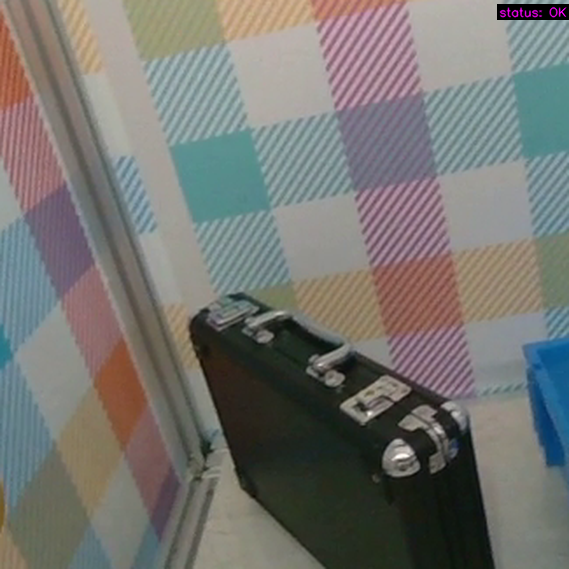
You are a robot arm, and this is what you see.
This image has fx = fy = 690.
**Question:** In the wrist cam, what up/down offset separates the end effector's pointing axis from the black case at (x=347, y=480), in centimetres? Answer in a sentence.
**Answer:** Relative to where the jaws point in the wrist view, the black case at (x=347, y=480) is 28.0 cm down.

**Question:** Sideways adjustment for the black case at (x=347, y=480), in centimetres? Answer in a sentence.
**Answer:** Seen from the wrist camera, the black case at (x=347, y=480) is offset from the fingertips by 0.7 cm to the right.

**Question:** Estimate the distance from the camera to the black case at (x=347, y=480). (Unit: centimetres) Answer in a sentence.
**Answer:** Relative to the camera, the black case at (x=347, y=480) sits at a depth of 45.0 cm.

